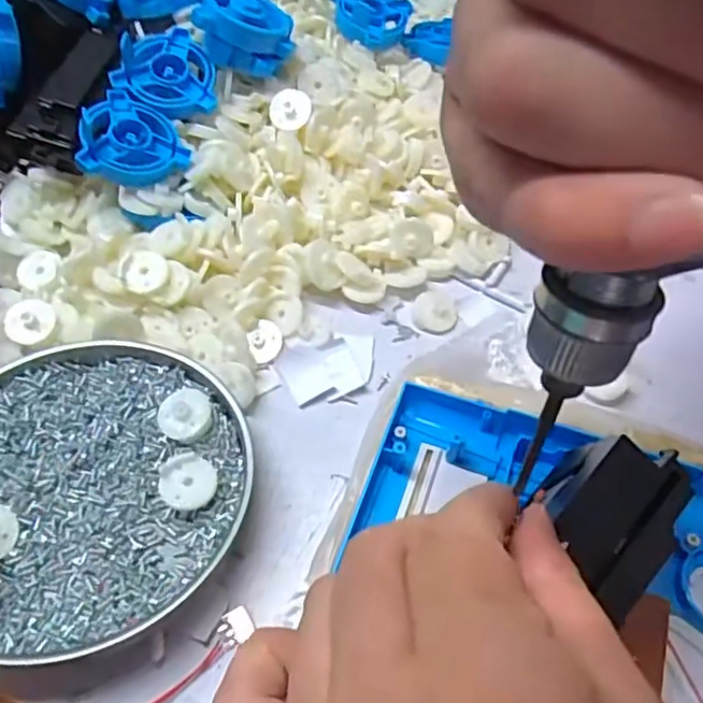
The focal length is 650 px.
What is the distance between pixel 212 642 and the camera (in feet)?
0.819

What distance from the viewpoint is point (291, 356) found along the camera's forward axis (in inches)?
12.55

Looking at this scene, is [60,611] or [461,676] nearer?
[461,676]

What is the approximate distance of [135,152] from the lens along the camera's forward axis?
332 mm

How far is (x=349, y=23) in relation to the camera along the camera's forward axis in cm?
41.8

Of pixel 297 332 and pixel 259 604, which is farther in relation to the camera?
pixel 297 332

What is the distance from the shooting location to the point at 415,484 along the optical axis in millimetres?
258

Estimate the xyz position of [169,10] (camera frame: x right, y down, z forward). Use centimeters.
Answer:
(-10.6, -19.8, 37.8)

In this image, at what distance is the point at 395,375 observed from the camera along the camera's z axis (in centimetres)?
32.0

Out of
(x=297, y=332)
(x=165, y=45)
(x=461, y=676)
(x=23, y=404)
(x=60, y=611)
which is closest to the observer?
(x=461, y=676)

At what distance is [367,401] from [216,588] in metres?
0.107

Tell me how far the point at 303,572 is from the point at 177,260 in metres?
0.165

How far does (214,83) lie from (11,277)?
0.154 meters

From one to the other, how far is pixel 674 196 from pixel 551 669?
0.258 feet

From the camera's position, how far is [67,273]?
12.63 inches

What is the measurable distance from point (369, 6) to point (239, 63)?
122 millimetres

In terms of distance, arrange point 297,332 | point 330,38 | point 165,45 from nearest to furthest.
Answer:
1. point 297,332
2. point 165,45
3. point 330,38

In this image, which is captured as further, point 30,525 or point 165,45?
point 165,45

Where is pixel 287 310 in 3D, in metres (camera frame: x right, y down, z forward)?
(-0.032, -0.021, 0.329)

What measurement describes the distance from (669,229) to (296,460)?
22.6 cm

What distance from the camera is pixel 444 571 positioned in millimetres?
131

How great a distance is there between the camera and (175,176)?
1.140 ft

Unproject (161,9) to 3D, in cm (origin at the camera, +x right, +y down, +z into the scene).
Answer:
(-11.0, -19.8, 37.6)
